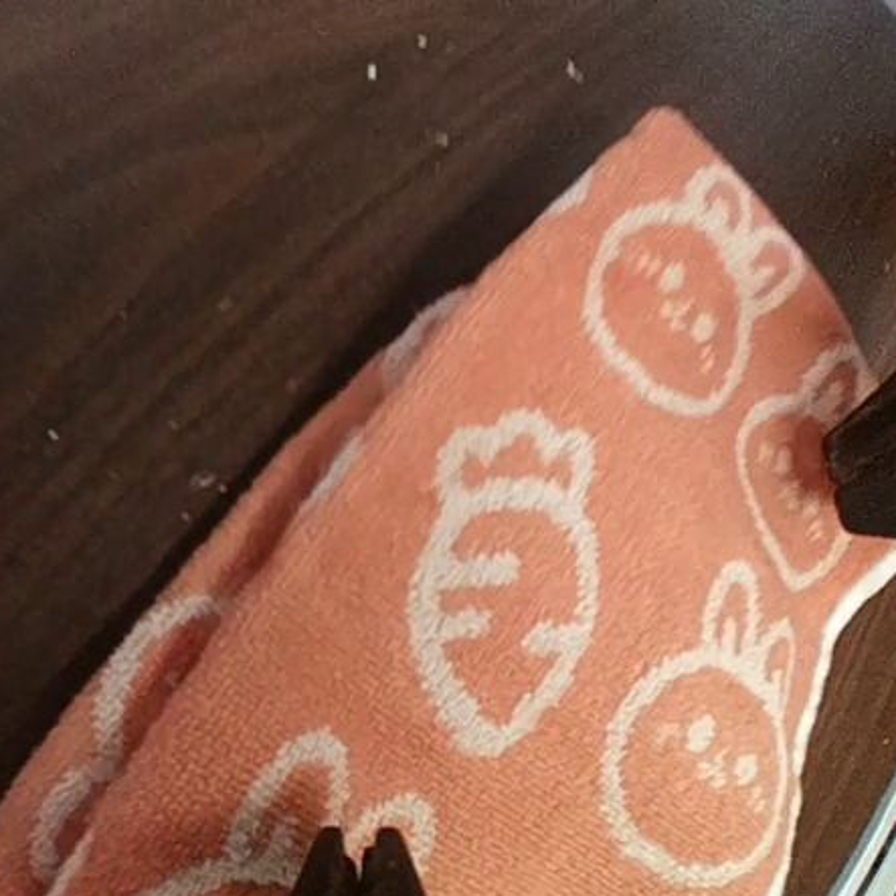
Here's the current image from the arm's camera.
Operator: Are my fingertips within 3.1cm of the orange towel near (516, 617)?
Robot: nope
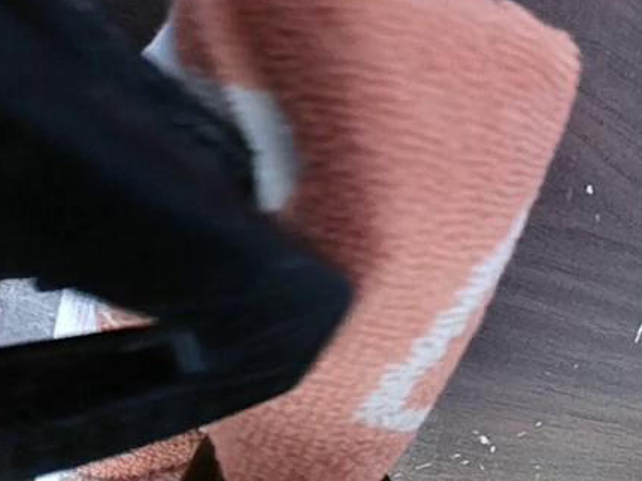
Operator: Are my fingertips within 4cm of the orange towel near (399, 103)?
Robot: nope
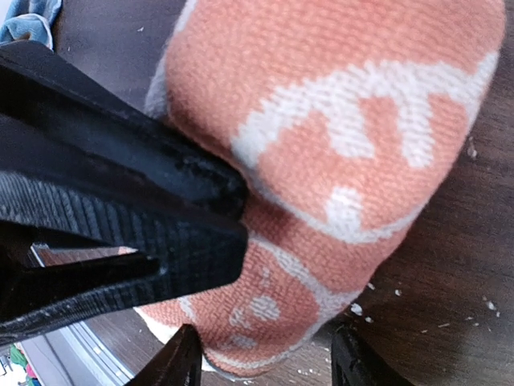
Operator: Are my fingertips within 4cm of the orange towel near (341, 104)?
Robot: nope
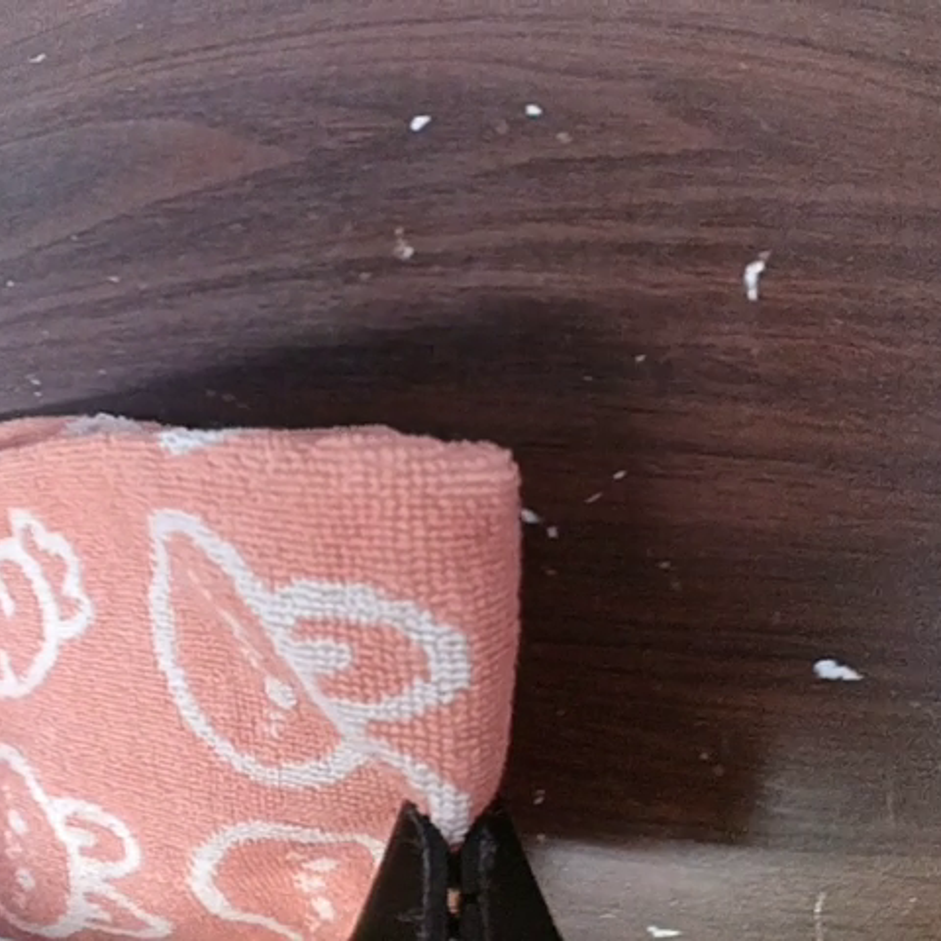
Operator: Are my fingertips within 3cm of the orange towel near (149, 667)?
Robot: nope
